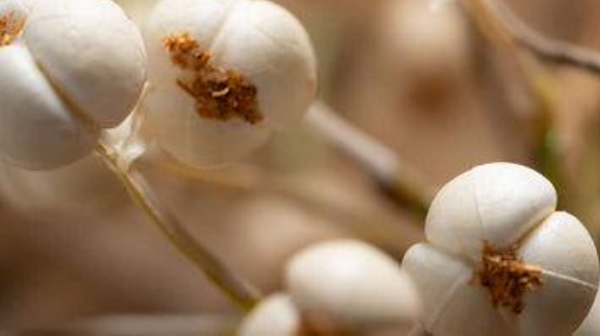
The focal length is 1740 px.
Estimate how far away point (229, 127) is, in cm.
11.1
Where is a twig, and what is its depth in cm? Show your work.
Position in the image: (180, 233)
Opposite edges: (97, 146), (250, 306)
Span in pixels = √((250 − 97)² + (306 − 146)²) = 221 px
True span ≈ 1.4 cm
Depth = focal length × true span ÷ span in pixels = 1740 × 1.4 ÷ 221 = 11.0 cm
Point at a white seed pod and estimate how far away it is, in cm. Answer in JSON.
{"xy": [223, 71], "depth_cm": 11.1}
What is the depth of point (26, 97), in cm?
10.4
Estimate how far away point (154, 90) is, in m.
0.112
